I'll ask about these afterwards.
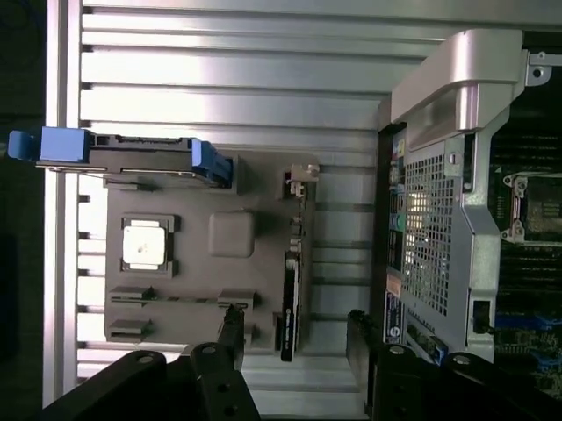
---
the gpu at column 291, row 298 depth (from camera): 0.291 m
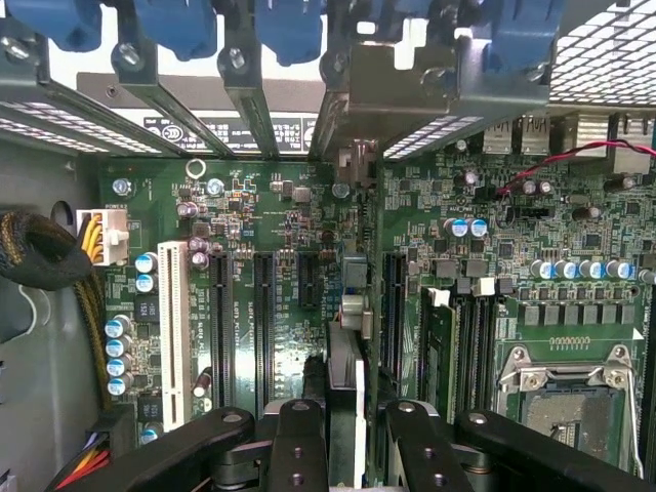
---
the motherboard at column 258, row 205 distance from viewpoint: 0.189 m
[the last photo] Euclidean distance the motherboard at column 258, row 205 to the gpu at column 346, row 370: 0.091 m
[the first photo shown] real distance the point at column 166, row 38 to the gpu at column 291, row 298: 0.300 m
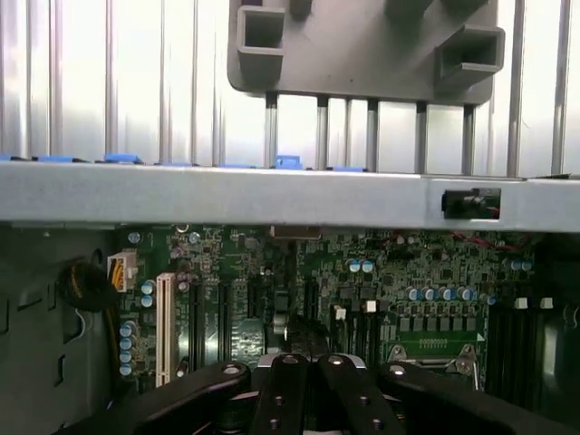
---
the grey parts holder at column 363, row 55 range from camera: 0.272 m
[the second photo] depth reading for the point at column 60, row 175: 0.163 m
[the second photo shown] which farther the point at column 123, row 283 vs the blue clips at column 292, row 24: the point at column 123, row 283
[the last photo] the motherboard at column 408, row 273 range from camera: 0.266 m
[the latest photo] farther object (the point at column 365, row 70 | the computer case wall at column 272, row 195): the point at column 365, row 70
